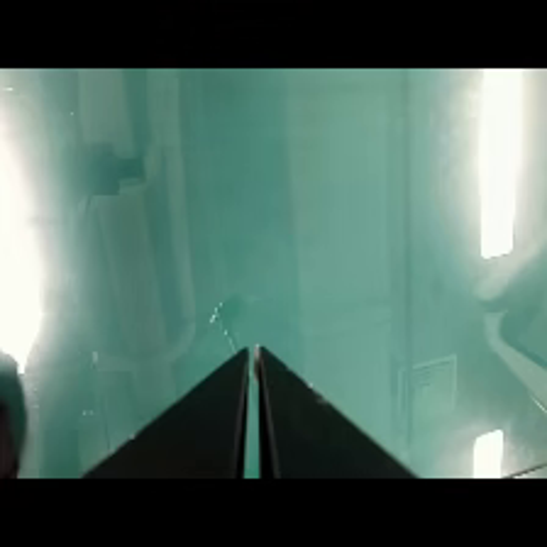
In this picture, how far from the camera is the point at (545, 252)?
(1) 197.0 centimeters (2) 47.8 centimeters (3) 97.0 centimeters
2
